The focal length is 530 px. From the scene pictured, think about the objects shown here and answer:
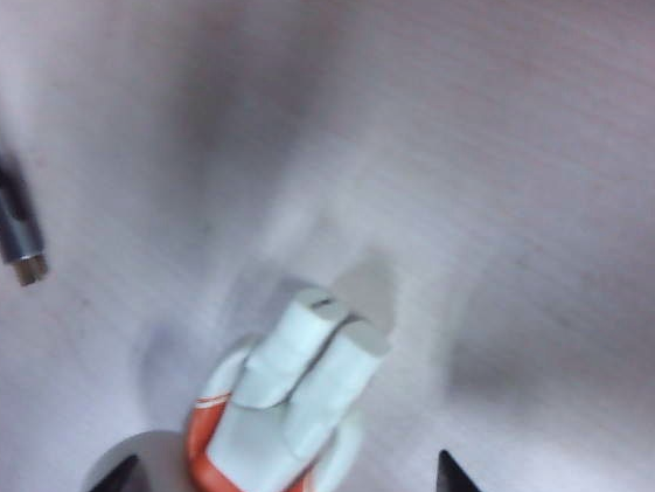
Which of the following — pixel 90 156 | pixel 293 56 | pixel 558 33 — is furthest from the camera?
pixel 90 156

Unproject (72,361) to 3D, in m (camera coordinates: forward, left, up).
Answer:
(0.154, 0.072, -0.033)

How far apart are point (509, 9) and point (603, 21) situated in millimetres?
16

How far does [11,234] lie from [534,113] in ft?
0.436

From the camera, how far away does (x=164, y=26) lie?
0.415ft

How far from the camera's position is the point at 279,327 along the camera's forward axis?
4.10 inches

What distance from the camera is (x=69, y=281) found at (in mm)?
150

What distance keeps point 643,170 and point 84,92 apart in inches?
5.06

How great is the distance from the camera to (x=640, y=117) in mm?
90

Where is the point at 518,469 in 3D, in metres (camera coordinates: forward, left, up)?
(0.106, -0.039, -0.045)

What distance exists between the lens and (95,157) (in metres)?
0.140

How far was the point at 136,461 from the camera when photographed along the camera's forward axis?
0.091 m

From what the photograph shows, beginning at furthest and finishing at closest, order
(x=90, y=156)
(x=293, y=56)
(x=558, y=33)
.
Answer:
(x=90, y=156) → (x=293, y=56) → (x=558, y=33)

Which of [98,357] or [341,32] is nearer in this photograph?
[341,32]

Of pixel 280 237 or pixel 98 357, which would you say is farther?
pixel 98 357

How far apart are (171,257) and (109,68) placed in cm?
4.9

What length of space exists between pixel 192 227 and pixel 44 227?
4.9 cm

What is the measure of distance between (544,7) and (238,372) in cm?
9.0

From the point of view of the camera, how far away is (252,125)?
12.1 cm

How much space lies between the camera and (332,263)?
0.117 metres

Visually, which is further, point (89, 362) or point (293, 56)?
point (89, 362)

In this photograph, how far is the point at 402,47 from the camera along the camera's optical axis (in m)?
0.105

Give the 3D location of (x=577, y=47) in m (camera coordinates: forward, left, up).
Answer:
(0.093, -0.044, 0.035)
